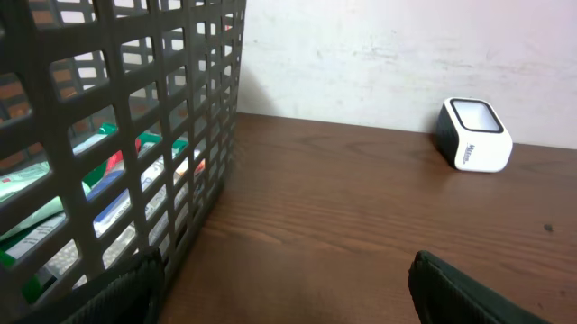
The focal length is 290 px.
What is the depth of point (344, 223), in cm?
35.6
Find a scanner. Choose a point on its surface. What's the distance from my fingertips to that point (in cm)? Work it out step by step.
Where the fingertips would meet: pixel (287, 265), depth: about 9.5 cm
Scanner: pixel (474, 135), depth: about 45.7 cm
Forward = object depth - fingertip depth = 45.7 - 9.5 = 36.2 cm
Right of the fingertips: about 29.0 cm
Down from the fingertips: about -7.6 cm
Total distance = sqrt(forward^2 + right^2 + down^2) = sqrt(36.2^2 + 29.0^2 + (-7.6)^2) = 47.0 cm
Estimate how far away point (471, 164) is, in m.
0.472
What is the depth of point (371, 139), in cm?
55.6
